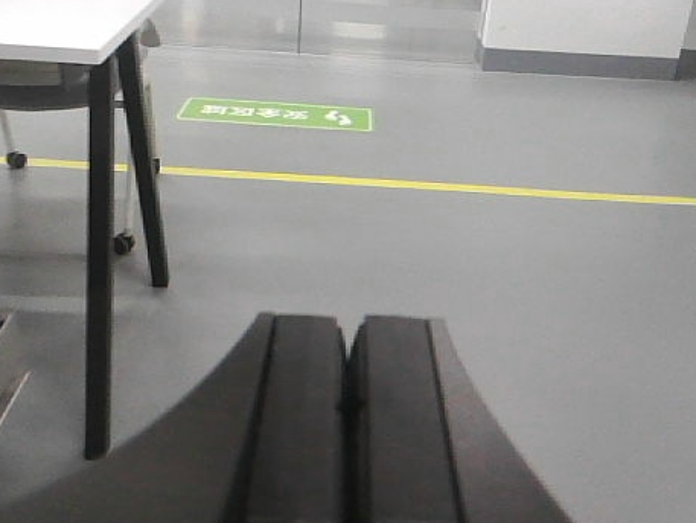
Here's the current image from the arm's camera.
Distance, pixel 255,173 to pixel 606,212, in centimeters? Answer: About 111.9 cm
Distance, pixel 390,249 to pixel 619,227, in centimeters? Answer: About 71.9 cm
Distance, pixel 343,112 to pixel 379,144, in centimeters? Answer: About 38.3 cm
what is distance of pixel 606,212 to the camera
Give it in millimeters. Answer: About 2346 mm
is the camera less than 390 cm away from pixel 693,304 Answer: Yes
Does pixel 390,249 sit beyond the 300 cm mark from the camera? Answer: No
